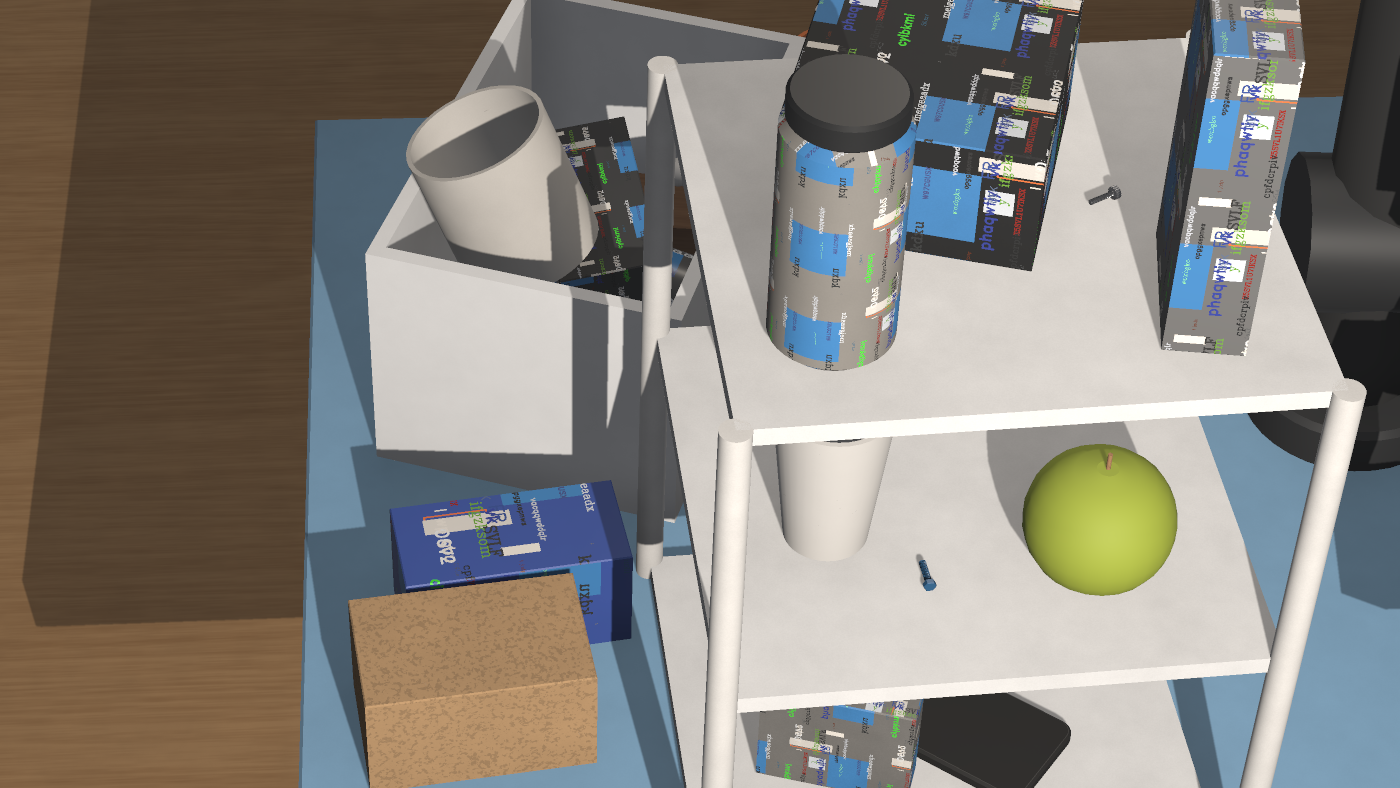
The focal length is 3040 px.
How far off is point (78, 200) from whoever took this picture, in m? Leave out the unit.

3.41

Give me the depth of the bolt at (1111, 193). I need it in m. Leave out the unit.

1.55

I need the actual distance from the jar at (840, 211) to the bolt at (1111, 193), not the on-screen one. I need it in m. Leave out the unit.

0.23

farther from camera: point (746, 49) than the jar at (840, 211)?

yes

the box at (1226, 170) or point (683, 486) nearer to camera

box at (1226, 170)

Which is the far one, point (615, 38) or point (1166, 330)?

point (615, 38)

